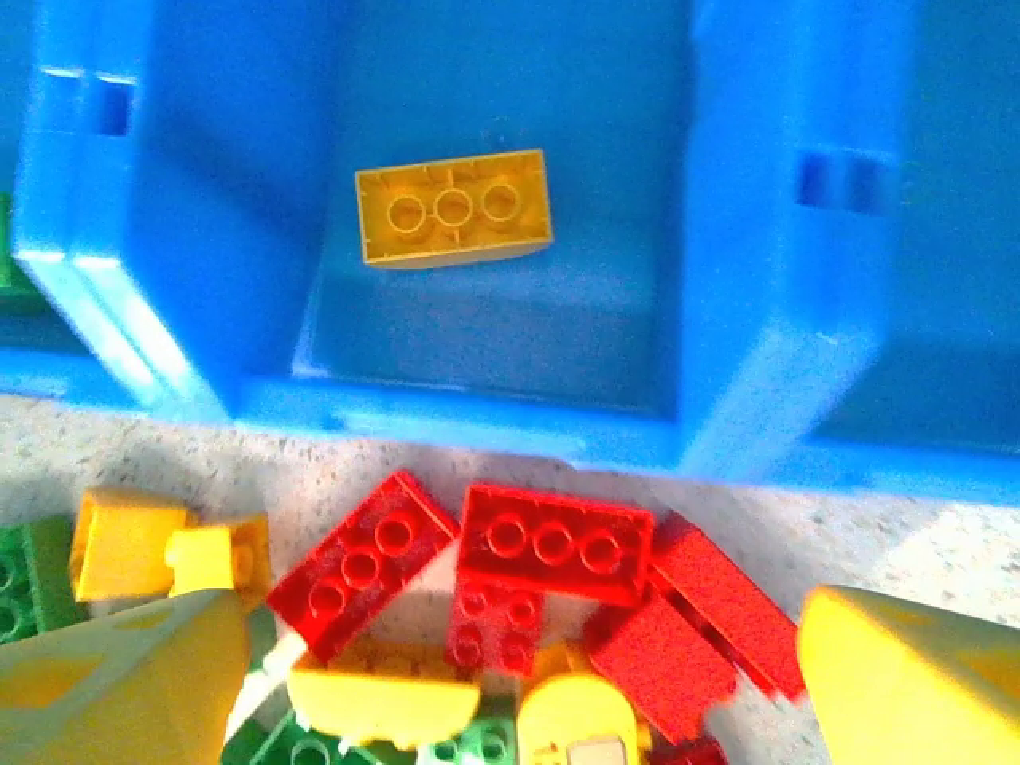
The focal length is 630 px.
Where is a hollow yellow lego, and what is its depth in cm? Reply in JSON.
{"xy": [472, 207], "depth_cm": 20.8}
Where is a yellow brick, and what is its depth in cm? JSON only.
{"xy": [225, 557], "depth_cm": 20.4}
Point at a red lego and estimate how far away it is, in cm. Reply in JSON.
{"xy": [399, 529], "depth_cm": 21.5}
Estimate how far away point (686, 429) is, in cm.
17.2
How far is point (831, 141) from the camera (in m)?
0.125
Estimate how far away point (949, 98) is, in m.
0.229
